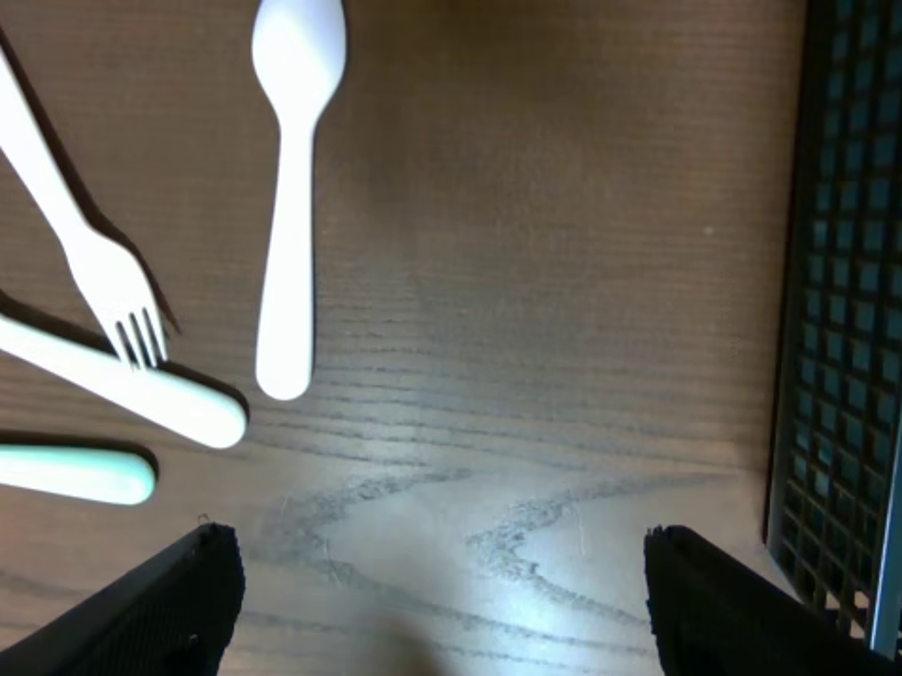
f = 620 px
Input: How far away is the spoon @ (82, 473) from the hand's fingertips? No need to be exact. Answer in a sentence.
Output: The gap between the jaw tips and the spoon @ (82, 473) is about 21 centimetres.
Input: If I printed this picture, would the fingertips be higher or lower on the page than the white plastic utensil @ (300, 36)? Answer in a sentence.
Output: The fingertips are lower in the picture.
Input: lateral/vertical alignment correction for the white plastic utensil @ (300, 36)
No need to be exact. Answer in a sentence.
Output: The end effector points straight at the white plastic utensil @ (300, 36) after shifting 5 centimetres left and 7 centimetres up.
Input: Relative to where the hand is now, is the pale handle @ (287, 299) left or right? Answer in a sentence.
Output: To grasp the pale handle @ (287, 299), the jaws have to slide left.
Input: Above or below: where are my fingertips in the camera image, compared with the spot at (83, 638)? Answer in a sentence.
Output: The fingertips appear above the spot at (83, 638) in the camera image.
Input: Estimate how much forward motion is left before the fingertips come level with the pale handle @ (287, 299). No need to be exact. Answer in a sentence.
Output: The along-axis distance from the fingertips to the pale handle @ (287, 299) works out to 15 centimetres.
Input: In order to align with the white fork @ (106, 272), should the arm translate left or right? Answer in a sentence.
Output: To grasp the white fork @ (106, 272), the jaws have to slide left.
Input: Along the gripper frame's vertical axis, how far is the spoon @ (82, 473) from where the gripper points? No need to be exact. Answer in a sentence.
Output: The TCP, moving up or down in the gripper's own frame to center on the spoon @ (82, 473), needs to go 9 centimetres down.
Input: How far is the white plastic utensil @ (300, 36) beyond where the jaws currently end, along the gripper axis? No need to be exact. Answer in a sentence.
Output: Measured along the approach axis, the fingertips are short of the white plastic utensil @ (300, 36) by 17 centimetres.
